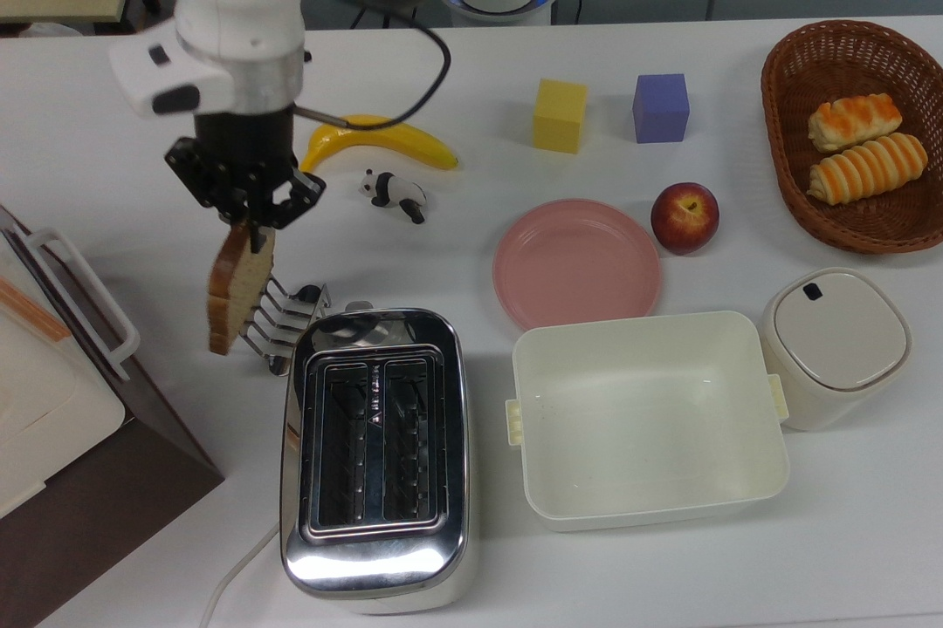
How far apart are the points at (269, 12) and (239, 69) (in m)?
0.047
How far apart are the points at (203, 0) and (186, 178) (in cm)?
20.2
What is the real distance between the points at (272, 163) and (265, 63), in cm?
11.2
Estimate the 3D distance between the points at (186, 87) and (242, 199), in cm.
17.6
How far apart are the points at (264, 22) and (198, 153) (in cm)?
16.7
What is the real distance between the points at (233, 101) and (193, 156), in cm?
12.4
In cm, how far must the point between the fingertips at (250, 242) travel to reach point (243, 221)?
2.5
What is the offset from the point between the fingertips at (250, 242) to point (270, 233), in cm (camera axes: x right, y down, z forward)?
2.3, -0.8, -1.1
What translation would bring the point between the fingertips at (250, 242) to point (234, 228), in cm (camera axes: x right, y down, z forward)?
-0.4, -1.0, -2.6
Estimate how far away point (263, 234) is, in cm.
71.1
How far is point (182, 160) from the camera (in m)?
0.654
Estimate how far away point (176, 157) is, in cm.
65.0
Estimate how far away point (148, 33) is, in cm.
55.0
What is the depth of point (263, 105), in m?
0.571
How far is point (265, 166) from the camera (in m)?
0.644
